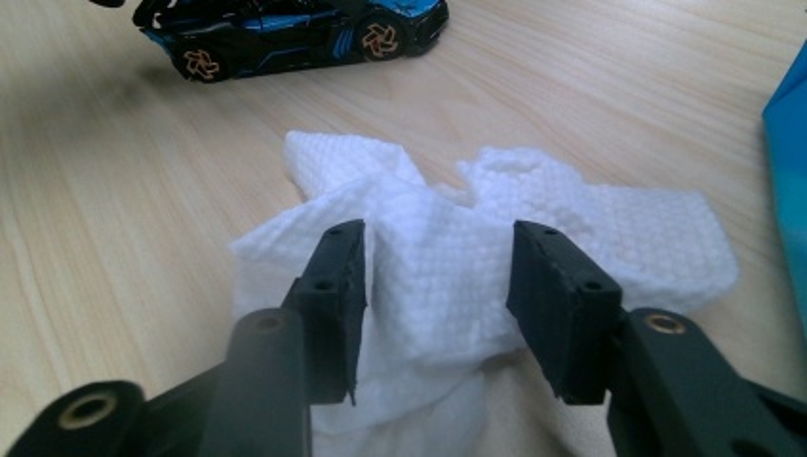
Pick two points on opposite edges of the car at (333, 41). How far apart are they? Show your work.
Physical size ≈ 13.2 cm
Edge pixels: (157, 41), (434, 41)
Size in pixels = 434 - 157 = 277 px
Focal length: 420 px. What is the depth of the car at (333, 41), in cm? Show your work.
Distance from the camera = focal length · physical size / size in pixels = 420 · 13.2 / 277 = 20.0 cm
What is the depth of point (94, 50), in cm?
25.7
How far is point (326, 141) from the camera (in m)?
0.137
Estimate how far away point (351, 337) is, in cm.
7.2
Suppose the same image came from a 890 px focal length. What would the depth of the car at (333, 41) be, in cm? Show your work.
Distance from the camera = focal length · physical size / size in pixels = 890 · 13.2 / 277 = 42.4 cm
